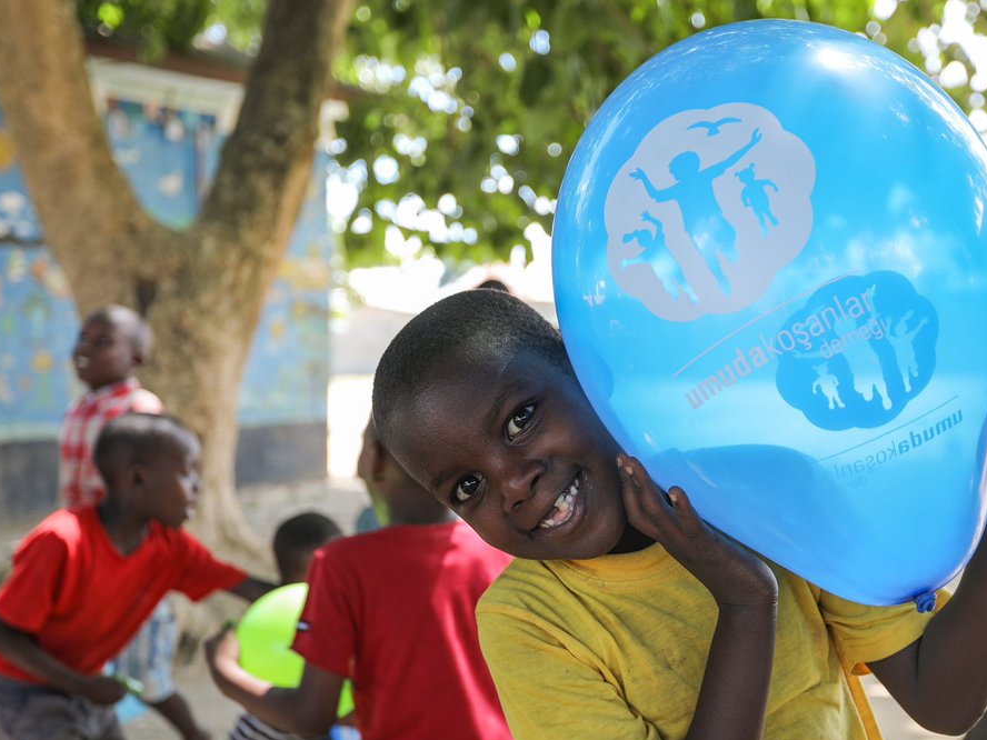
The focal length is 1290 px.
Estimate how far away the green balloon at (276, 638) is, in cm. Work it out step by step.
Edges: (282, 585), (339, 718)
Real size ≈ 27.9 cm
Size in the image = sqrt((339 - 282)^2 + (718 - 585)^2) = 145 px
Depth = focal length * real size / size in the image = 1290 * 27.9 / 145 = 248.2 cm
